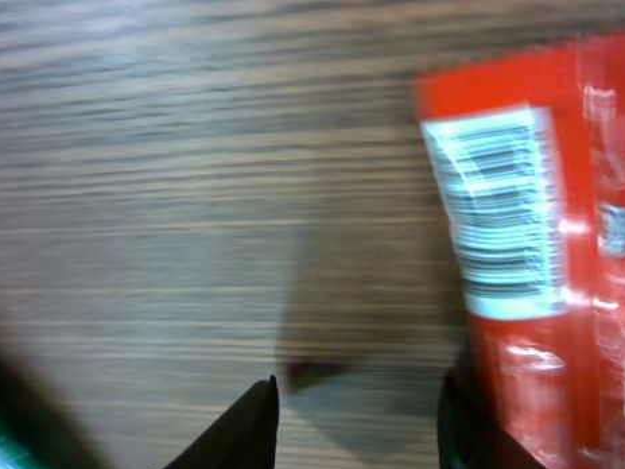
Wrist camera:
the barcode at (x=492, y=150) aperture needed: 1.6 cm
the barcode at (x=492, y=150) real-world length: 3.4 cm
